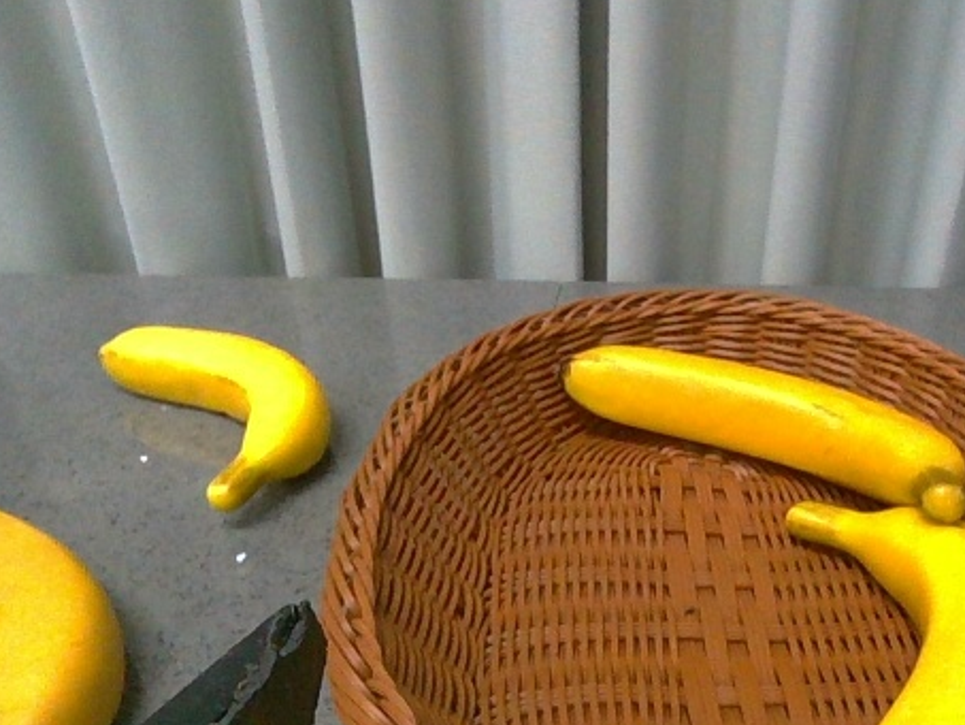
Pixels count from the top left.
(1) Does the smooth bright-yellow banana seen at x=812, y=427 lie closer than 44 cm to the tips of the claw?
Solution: yes
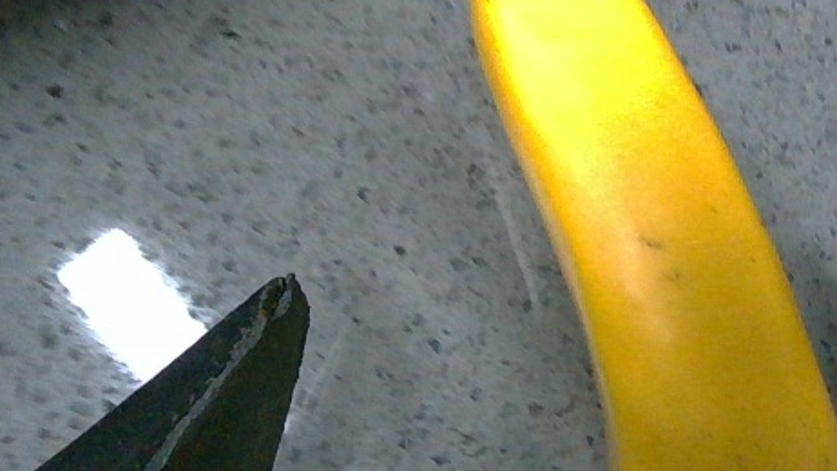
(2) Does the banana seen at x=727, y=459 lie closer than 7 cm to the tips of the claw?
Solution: yes
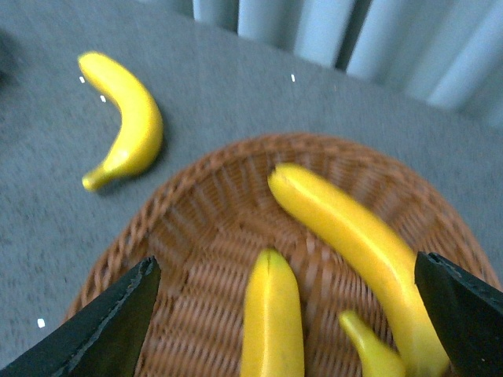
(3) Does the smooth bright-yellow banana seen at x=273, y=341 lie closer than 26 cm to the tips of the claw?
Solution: yes
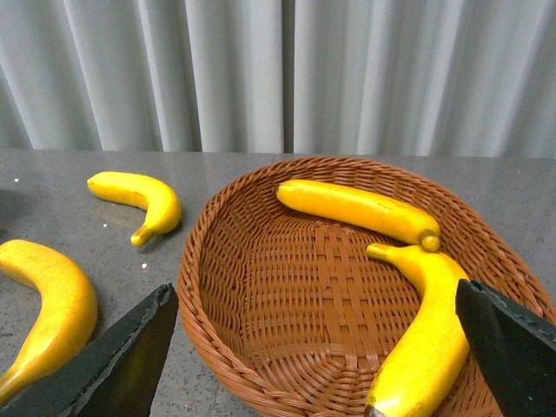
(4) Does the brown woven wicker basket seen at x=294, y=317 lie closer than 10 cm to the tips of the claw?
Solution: no
